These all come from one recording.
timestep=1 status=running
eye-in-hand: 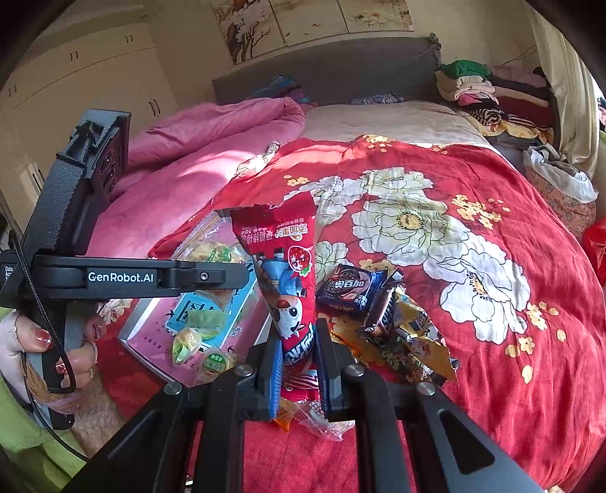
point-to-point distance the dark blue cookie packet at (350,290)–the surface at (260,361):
16.3 centimeters
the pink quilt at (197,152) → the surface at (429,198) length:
72.7 centimeters
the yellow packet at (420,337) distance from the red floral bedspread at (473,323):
9.4 centimeters
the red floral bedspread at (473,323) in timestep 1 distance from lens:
17.8 centimeters
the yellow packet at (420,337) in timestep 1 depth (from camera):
14.2 centimeters
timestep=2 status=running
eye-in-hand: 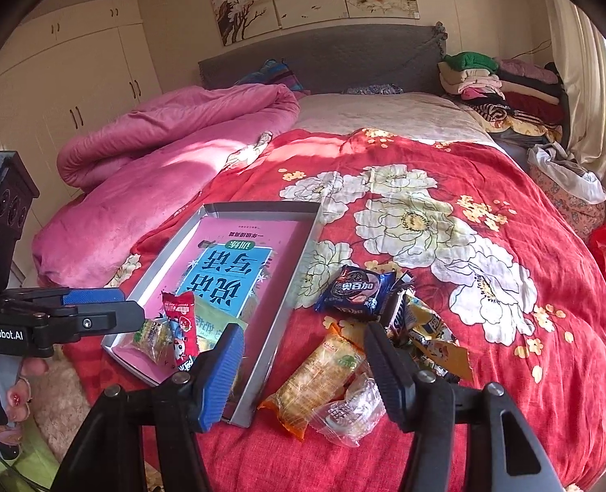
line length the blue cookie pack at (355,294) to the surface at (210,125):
78.7 centimeters
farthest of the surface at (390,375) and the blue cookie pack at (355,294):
The blue cookie pack at (355,294)
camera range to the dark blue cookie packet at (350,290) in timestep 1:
23.3 centimeters
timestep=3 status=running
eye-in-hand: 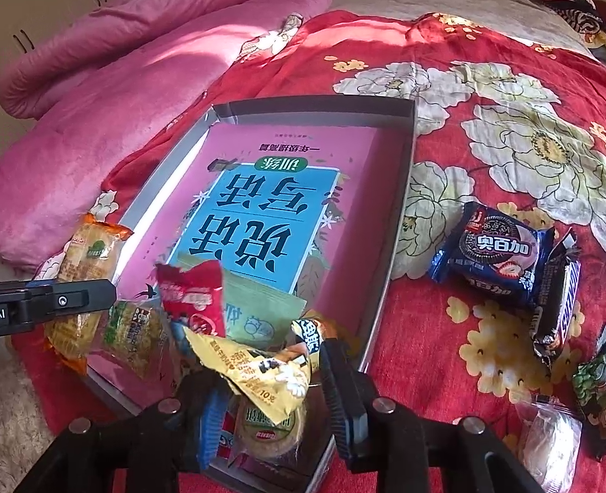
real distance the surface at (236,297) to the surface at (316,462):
10.0 centimeters
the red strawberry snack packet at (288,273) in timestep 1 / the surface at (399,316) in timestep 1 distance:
13.5 centimeters
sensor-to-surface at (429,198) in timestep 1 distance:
33.4 centimeters
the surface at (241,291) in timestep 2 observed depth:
29.5 centimeters
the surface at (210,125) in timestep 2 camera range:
75.2 centimeters
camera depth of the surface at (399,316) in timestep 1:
18.6 centimeters
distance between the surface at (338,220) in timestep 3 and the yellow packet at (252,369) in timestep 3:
13.6 centimeters
